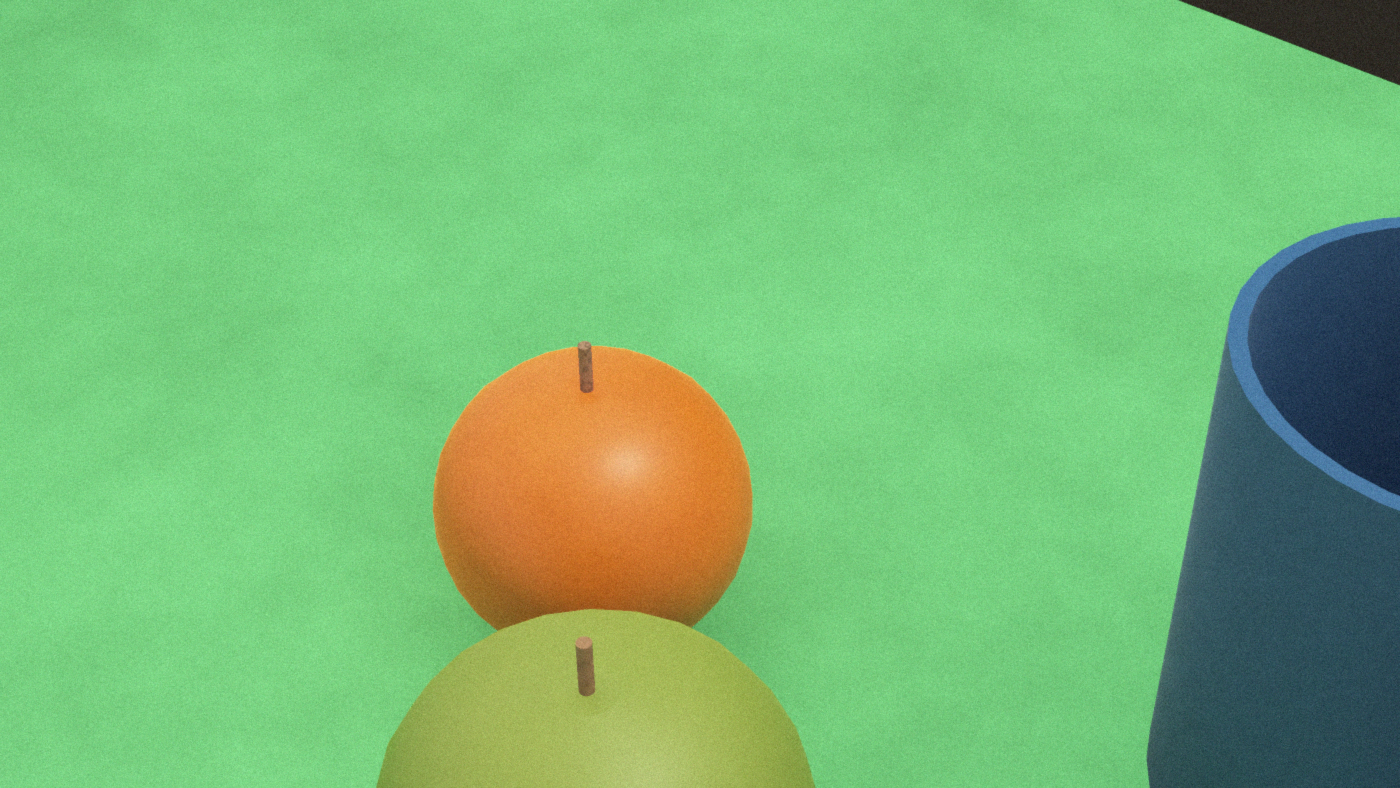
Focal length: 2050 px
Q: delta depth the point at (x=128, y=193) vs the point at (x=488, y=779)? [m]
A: 0.231m
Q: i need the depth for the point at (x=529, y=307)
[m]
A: 0.489m
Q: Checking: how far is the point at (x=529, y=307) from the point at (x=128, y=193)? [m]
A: 0.118m
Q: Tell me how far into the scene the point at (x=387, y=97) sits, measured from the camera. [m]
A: 0.564m
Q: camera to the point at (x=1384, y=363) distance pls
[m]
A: 0.359m
